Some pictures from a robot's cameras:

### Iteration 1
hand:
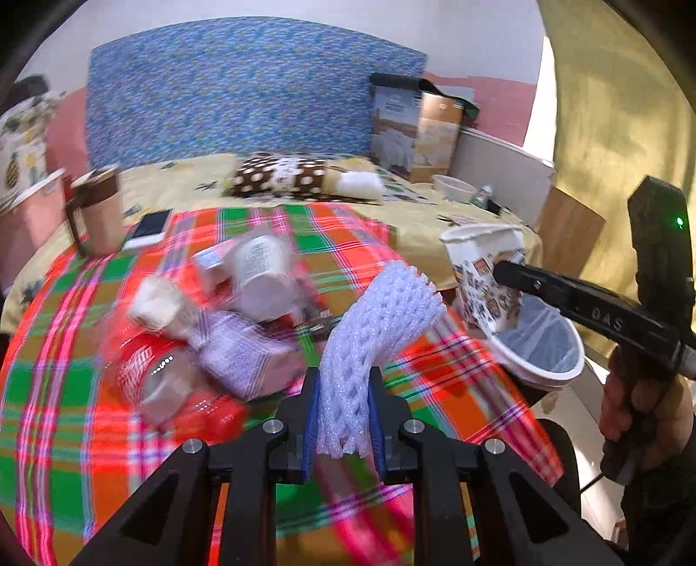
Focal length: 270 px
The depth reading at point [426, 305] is 14.2 centimetres.
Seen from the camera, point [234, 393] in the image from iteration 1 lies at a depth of 15.9 centimetres.
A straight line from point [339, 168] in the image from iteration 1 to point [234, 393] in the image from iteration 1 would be 80.7 centimetres long.

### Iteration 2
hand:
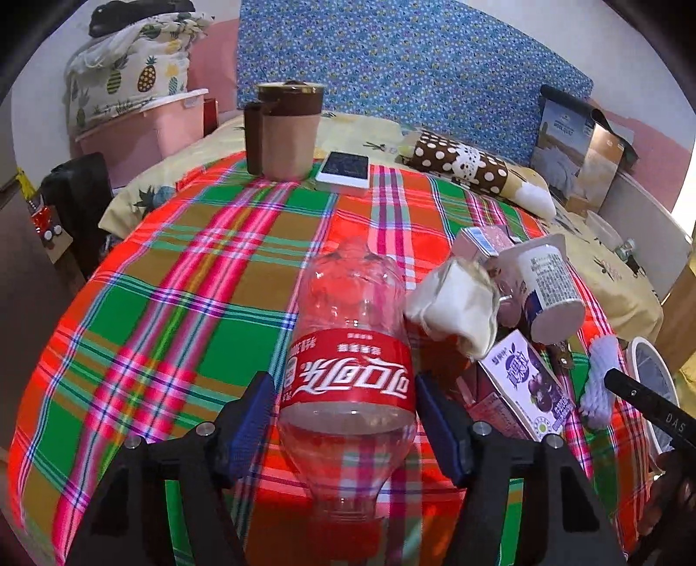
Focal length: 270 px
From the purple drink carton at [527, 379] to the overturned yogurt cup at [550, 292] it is 6.1 centimetres.
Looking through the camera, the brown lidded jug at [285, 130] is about 26.8 centimetres away.
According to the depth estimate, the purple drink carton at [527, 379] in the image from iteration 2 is 12.6 centimetres from the camera.
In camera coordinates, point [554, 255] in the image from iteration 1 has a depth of 89.8 centimetres.
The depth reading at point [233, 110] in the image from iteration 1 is 100.0 centimetres.
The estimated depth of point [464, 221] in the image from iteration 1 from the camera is 87.8 centimetres.
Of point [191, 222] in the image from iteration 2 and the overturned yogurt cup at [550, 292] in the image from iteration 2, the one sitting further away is point [191, 222] in the image from iteration 2.
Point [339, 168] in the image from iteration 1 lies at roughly 79.0 centimetres from the camera.
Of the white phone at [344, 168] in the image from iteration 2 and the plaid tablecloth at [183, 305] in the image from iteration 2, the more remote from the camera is the white phone.
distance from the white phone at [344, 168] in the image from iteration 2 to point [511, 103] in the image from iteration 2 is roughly 133.4 centimetres
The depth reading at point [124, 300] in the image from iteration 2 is 15.7 centimetres.
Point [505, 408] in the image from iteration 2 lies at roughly 11.8 centimetres from the camera.
